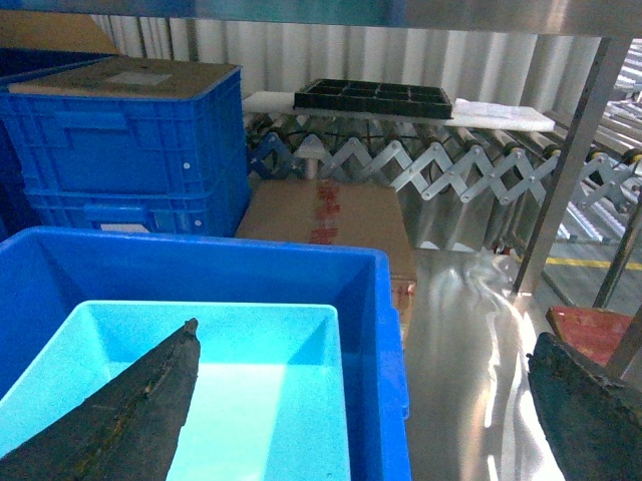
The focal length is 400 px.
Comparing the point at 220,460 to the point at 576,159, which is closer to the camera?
the point at 220,460

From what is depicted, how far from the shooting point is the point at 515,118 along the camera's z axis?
117.8 centimetres

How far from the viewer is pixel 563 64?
1439mm

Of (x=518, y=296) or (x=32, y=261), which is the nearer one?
(x=32, y=261)

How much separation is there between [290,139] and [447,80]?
77.7cm

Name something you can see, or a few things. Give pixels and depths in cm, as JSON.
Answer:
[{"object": "turquoise tub", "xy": [292, 402], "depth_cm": 49.9}]

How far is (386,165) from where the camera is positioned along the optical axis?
112.6 centimetres

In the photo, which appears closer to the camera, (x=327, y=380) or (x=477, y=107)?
(x=327, y=380)

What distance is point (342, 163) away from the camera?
1.110 metres

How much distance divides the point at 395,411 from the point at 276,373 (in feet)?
0.867

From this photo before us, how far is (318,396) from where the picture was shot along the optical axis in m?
0.505

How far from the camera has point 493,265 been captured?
1105mm

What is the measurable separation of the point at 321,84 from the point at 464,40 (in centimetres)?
58.0

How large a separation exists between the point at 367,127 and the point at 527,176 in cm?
45.5

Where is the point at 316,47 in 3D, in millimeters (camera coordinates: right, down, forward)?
(-33, -803, 1575)

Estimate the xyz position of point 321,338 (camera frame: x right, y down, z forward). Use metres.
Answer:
(-0.005, 0.114, 0.523)

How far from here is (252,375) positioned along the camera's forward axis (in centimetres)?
53.2

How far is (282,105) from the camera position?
1228mm
